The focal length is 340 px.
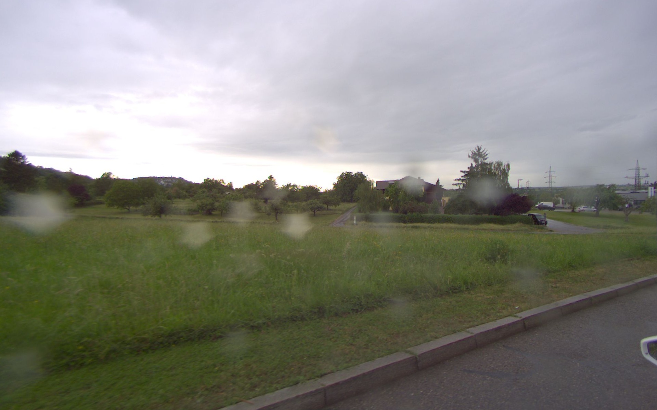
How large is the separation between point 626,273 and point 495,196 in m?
60.4

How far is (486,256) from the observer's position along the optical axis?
795cm

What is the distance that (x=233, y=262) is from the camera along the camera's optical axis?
5450mm

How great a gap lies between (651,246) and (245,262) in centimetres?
1205

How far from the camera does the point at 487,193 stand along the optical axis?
62049 mm

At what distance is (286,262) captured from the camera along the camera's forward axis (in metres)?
5.46

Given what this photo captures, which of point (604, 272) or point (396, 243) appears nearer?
point (604, 272)

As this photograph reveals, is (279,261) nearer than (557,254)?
Yes

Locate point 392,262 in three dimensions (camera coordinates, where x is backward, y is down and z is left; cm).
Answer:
(-610, 96, -111)

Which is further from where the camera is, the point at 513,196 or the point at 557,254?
the point at 513,196

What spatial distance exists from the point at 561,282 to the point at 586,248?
14.3 feet

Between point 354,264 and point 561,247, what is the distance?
259 inches

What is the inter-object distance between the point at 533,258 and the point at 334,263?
15.6 feet

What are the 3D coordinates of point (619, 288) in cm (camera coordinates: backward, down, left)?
(-598, 138, -513)

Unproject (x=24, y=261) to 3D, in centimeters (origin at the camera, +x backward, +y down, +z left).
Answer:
(-503, 78, 457)

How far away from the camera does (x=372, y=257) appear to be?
6770 mm

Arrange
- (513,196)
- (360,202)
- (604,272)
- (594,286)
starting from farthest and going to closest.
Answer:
(360,202) > (513,196) > (604,272) > (594,286)

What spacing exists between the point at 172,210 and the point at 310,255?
82.3m

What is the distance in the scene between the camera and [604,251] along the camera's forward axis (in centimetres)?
888

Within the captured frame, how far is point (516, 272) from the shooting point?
259 inches

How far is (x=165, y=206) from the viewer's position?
7880 centimetres

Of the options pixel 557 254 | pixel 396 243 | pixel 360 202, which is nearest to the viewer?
pixel 557 254

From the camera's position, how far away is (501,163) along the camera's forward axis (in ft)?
227
